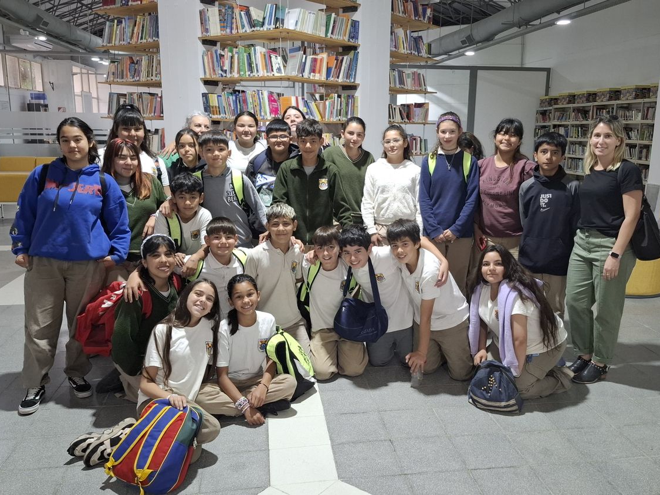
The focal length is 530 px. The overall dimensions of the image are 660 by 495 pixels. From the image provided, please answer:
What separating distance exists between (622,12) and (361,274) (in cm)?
1063

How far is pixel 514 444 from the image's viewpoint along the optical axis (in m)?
2.34

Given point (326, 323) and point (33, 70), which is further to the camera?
point (33, 70)

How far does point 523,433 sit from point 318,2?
478 centimetres

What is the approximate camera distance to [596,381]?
9.68ft

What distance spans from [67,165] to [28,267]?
1.75 ft

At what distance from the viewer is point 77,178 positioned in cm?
267

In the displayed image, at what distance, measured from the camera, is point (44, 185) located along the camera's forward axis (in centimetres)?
264

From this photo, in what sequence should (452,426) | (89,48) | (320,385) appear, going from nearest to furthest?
(452,426), (320,385), (89,48)

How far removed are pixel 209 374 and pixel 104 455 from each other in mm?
586

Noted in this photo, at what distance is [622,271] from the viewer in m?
2.77

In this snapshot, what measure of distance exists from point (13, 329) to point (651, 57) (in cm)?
1081

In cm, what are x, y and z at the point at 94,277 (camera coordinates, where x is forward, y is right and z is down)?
(274, -118, 15)

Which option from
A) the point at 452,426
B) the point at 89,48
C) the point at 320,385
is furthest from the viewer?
the point at 89,48

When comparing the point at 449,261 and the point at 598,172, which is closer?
the point at 598,172

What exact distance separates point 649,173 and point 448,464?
27.6 ft

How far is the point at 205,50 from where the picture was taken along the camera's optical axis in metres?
5.61

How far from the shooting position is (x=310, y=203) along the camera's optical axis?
10.9 ft

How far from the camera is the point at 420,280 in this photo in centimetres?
287

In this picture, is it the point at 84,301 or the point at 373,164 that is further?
the point at 373,164

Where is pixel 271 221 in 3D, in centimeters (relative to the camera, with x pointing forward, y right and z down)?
(294, -32, -14)

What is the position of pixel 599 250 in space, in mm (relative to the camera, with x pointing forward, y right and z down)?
(2784, 1454, 18)

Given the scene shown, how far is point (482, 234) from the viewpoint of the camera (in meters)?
3.39
